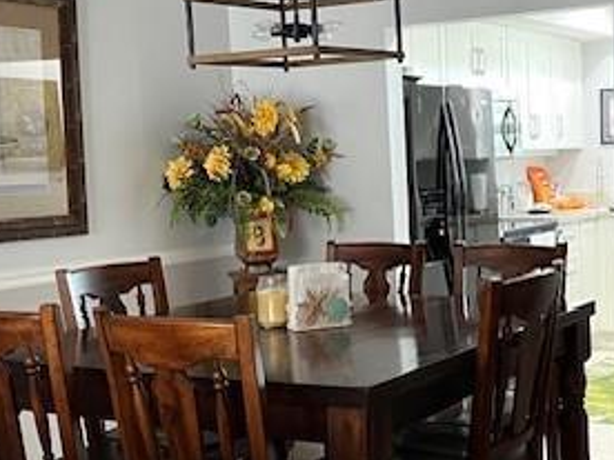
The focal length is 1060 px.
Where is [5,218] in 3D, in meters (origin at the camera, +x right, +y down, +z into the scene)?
(-1.07, -0.04, 4.02)

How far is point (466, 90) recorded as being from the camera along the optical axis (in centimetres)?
566

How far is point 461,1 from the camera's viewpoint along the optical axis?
4.22m

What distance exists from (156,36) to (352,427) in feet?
9.22

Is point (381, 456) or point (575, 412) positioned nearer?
point (381, 456)

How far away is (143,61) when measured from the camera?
4550 mm

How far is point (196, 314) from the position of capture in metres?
3.34

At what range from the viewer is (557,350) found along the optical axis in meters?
2.87

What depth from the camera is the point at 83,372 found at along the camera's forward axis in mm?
2591

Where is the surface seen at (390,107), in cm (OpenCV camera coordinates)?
(36, -53, 457)

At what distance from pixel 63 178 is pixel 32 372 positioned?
1.88 metres

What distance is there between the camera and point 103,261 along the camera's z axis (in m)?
4.40

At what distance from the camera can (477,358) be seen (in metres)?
2.40

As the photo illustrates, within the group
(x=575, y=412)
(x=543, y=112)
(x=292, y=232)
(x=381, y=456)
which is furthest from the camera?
(x=543, y=112)

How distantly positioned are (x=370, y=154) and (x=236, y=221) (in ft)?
2.22

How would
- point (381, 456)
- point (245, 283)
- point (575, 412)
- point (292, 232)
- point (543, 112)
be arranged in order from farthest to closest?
1. point (543, 112)
2. point (292, 232)
3. point (245, 283)
4. point (575, 412)
5. point (381, 456)

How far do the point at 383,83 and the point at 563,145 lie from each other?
3174mm

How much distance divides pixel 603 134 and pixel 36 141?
15.3ft

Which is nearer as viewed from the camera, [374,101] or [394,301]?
[394,301]

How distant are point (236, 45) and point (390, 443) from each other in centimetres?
307

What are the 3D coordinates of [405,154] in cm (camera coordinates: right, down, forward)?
(44, -34, 473)

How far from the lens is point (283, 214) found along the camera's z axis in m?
4.58

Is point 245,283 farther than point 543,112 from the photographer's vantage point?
No
